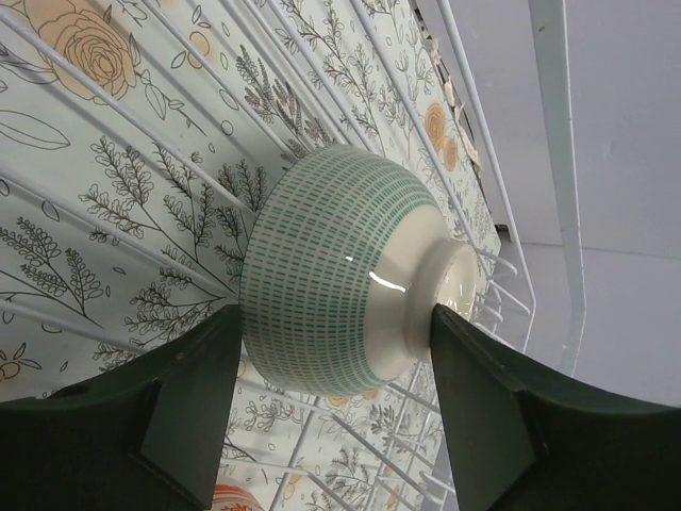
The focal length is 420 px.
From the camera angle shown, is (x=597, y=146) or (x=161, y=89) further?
(x=597, y=146)

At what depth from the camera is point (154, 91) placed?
5.79 inches

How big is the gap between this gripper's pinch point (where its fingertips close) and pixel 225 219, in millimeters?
68

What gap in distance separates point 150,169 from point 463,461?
5.42 inches

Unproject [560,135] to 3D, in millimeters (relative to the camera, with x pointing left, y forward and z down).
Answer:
(-91, 173, -52)

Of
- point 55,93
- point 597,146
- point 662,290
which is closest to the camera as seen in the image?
point 55,93

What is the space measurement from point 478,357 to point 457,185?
1.025 ft

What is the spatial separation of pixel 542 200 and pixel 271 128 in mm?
381

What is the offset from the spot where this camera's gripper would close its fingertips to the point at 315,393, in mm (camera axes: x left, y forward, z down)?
(8, 8, 31)

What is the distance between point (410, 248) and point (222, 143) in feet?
0.296

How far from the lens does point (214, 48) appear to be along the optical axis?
163 mm

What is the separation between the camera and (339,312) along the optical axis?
0.136 meters

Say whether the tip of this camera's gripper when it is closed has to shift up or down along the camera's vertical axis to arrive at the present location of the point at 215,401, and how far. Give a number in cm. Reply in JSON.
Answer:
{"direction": "down", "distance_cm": 1.9}

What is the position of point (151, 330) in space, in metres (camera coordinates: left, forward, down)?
(0.073, 0.160, 0.027)

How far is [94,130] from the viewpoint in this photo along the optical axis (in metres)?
0.133

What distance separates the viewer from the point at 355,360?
0.467 feet

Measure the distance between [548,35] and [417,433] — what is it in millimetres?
356

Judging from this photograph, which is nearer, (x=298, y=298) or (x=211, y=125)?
(x=298, y=298)

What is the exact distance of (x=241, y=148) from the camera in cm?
18.1

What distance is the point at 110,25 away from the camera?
13.2 centimetres

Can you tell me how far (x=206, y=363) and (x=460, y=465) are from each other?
0.071 metres

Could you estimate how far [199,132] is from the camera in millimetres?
164

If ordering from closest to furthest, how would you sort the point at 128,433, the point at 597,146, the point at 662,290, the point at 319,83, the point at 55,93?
the point at 128,433 → the point at 55,93 → the point at 319,83 → the point at 597,146 → the point at 662,290

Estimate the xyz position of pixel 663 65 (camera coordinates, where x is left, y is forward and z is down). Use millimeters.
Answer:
(-220, 282, -133)

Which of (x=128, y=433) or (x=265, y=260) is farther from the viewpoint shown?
(x=265, y=260)

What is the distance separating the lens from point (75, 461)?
0.057m

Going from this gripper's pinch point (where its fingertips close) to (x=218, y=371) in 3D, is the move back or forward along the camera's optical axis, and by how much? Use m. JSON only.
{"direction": "back", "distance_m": 0.034}
